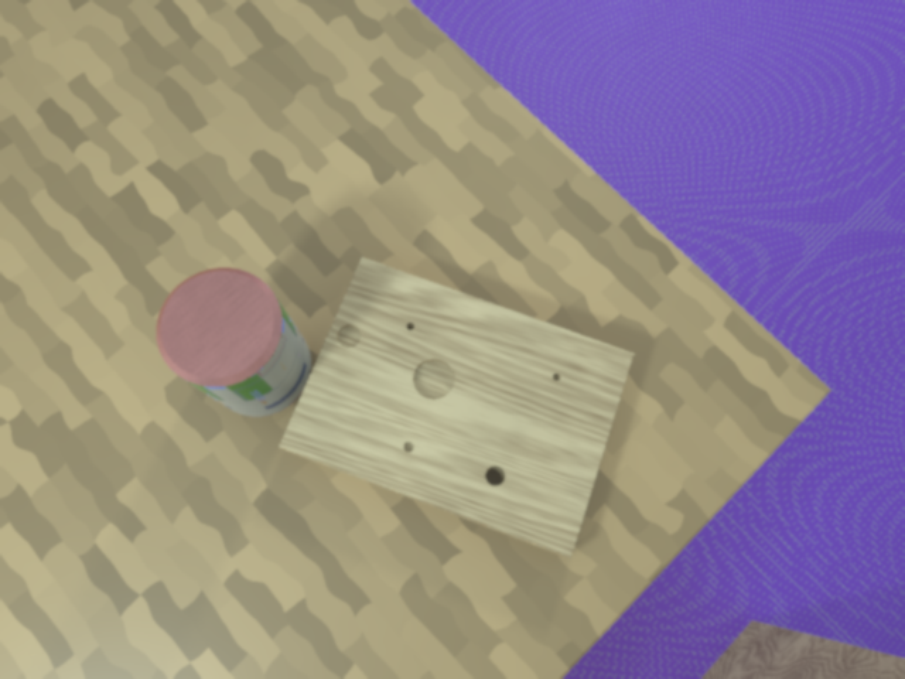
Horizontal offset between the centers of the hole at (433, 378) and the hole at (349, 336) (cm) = 6.8
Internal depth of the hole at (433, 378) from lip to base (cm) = 0.6
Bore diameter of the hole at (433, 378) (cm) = 2.9
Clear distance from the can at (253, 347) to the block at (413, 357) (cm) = 0.4
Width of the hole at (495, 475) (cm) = 1.4
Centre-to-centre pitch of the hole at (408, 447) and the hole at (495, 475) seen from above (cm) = 6.2
